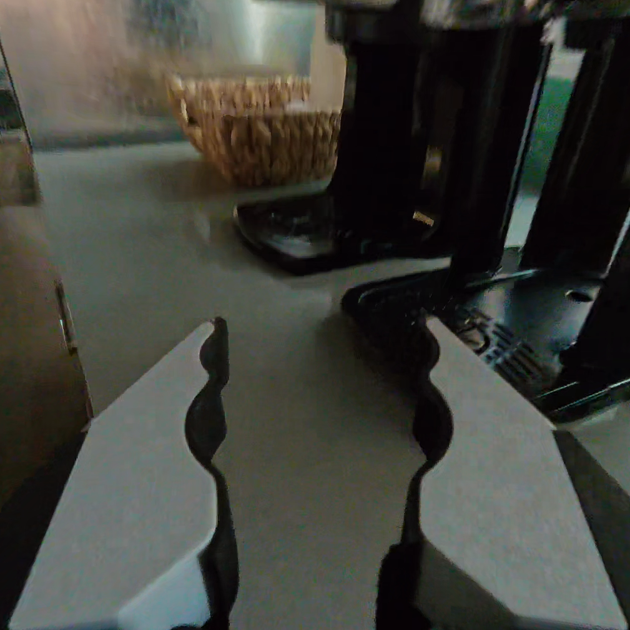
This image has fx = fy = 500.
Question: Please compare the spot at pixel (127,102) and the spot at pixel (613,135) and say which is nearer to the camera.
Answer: spot at pixel (613,135)

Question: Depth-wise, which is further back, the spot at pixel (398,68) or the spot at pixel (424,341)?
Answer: spot at pixel (398,68)

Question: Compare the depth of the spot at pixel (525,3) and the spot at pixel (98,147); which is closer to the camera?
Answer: spot at pixel (525,3)

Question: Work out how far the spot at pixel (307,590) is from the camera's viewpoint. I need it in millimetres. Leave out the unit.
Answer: 225

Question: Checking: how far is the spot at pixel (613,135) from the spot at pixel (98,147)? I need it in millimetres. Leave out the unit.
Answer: 851

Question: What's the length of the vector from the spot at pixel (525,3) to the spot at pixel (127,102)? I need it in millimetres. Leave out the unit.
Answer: 857

